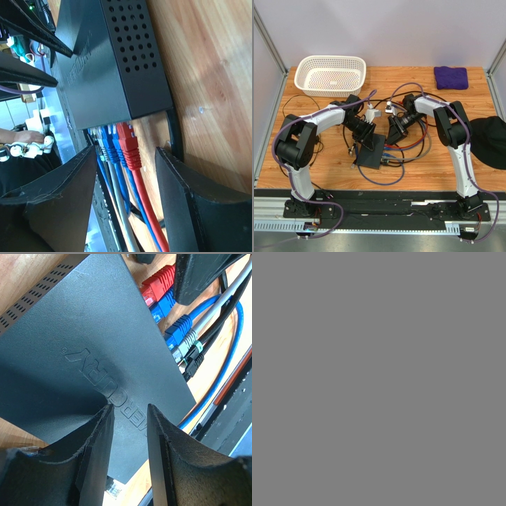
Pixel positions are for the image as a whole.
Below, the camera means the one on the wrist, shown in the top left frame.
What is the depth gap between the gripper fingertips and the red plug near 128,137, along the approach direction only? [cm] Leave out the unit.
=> 0.6
